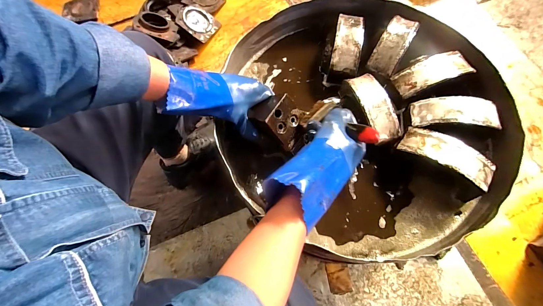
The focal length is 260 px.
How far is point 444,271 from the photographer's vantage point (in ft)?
2.460

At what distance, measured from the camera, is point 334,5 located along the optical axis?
0.651 metres

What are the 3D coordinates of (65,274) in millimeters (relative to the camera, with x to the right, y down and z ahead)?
(-151, 89, 192)

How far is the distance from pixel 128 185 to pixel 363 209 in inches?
17.92

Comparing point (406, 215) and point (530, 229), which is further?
point (530, 229)

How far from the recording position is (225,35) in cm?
116.9

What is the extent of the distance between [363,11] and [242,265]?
655mm

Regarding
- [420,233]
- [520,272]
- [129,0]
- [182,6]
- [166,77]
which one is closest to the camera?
[166,77]

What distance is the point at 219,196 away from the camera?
33.72 inches

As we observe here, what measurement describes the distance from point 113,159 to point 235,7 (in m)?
1.087

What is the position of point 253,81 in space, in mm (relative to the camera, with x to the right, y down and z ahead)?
(-35, -140, 515)

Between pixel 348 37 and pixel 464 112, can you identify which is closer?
pixel 464 112

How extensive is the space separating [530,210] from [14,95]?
1.266 metres

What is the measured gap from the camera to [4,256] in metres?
0.178

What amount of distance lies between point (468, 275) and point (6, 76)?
1.032m

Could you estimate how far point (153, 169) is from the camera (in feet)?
2.974

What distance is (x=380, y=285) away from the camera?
0.742 metres

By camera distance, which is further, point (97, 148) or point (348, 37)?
point (348, 37)

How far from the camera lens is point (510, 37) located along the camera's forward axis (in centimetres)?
115.2

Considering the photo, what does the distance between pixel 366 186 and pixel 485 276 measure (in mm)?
540

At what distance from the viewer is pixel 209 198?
2.831ft

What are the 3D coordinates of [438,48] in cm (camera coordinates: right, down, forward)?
(37.4, -23.4, 59.1)

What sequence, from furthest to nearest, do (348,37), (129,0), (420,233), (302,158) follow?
1. (129,0)
2. (348,37)
3. (420,233)
4. (302,158)
